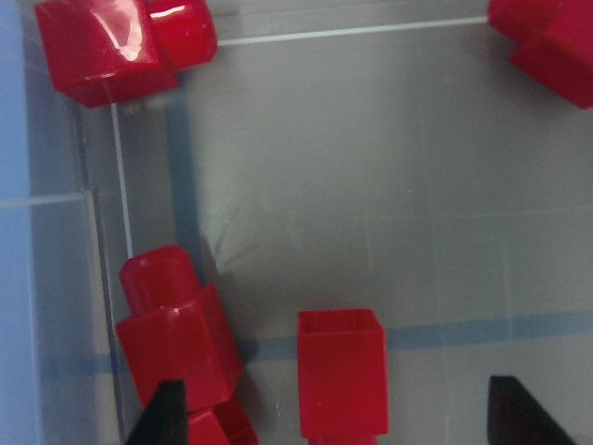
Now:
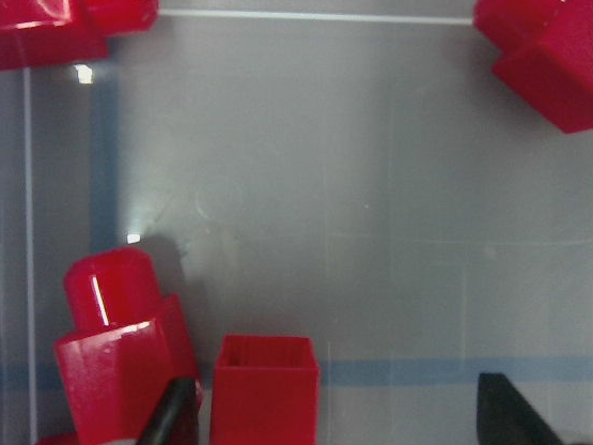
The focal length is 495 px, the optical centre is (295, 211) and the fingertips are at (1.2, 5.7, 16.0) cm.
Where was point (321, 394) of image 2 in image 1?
[386, 353]
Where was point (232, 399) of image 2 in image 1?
[313, 359]
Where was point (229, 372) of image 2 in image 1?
[308, 338]
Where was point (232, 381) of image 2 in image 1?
[311, 344]
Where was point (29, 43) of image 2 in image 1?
[114, 83]
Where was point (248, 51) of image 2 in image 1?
[293, 69]
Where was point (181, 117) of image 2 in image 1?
[243, 130]
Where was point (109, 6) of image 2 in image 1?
[180, 46]
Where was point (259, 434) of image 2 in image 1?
[338, 388]
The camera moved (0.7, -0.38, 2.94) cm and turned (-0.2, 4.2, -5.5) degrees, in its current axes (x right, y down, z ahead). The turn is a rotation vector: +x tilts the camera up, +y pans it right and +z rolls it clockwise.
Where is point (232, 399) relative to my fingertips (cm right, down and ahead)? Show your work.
Same point in image 1: (313, 359)
Lens distortion: small
Corrected for the turn = (313, 359) rotated by (0.2, -4.2, 5.5) degrees = (263, 357)
Parallax in y = 357 - 399 = -42 px
Pixels from centre = 357 - 211 = 146 px
Depth = (focal length * move down - pixels from centre * move ahead) / parallax = (495 * (-0.38) - 146 * 2.94) / (-42) = (-188.1 - 429.24) / (-42) = -617.34 / (-42) = 14.7 cm
Right of the camera = (x - centre x) * depth / focal length = (232 - 295) * 14.7 / 495 = -1.9 cm
Down from the camera = (y - centre y) * depth / focal length = (399 - 211) * 14.7 / 495 = 5.6 cm
Offset = (right, down, depth) - fingertips = (-1.9, 5.6, 14.7) - (1.2, 5.7, 16.0) = (-3.1, -0.1, -1.3) cm
If I closed now, would that point be between the fingertips? maybe
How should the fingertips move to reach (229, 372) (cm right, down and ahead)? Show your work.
Same point in image 1: (308, 338)
Lens distortion: small
Corrected for the turn = (308, 338) rotated by (0.2, -4.2, 5.5) degrees = (260, 335)
Parallax in y = 335 - 372 = -37 px
Pixels from centre = 335 - 211 = 124 px
Depth = (focal length * move down - pixels from centre * move ahead) / parallax = (495 * (-0.38) - 124 * 2.94) / (-37) = (-188.1 - 364.56) / (-37) = -552.66 / (-37) = 14.9 cm
Right of the camera = (x - centre x) * depth / focal length = (229 - 295) * 14.9 / 495 = -2.0 cm
Down from the camera = (y - centre y) * depth / focal length = (372 - 211) * 14.9 / 495 = 4.8 cm
Offset = (right, down, depth) - fingertips = (-2.0, 4.8, 14.9) - (1.2, 5.7, 16.0) = (-3.2, -0.9, -1.1) cm
If I closed now, would that point be between the fingertips? maybe
